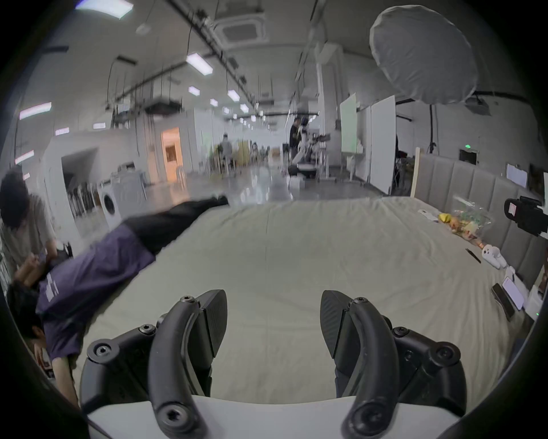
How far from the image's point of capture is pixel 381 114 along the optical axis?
213.6 centimetres

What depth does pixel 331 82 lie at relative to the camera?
421.2 cm

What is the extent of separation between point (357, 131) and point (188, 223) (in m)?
4.223

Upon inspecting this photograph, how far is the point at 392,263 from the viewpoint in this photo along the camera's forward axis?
1.304 ft

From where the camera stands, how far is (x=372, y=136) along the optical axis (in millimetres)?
2705

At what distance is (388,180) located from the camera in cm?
233.2

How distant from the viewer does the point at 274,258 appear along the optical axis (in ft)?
1.593

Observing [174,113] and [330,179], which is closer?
[330,179]

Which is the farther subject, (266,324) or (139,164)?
(139,164)

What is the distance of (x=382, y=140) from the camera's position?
232.2 centimetres

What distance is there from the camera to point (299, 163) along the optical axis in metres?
3.939

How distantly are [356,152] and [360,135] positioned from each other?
52.3cm

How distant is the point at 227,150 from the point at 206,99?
2897 millimetres

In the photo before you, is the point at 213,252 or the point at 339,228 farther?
the point at 339,228

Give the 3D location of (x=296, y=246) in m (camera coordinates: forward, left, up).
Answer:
(0.534, -0.074, -0.087)

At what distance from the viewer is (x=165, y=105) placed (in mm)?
4277

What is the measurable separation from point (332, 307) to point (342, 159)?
534.2 centimetres

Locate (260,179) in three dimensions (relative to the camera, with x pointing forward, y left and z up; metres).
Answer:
(4.332, 0.376, 1.122)

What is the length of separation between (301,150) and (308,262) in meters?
3.776

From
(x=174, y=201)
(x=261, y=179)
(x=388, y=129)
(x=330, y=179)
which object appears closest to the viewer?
(x=388, y=129)

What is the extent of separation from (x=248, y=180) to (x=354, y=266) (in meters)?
4.232

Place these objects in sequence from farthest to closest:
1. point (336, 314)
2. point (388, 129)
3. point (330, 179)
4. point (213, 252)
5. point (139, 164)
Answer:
1. point (139, 164)
2. point (330, 179)
3. point (388, 129)
4. point (213, 252)
5. point (336, 314)

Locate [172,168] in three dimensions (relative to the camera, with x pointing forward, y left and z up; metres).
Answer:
(6.003, 4.462, 2.251)
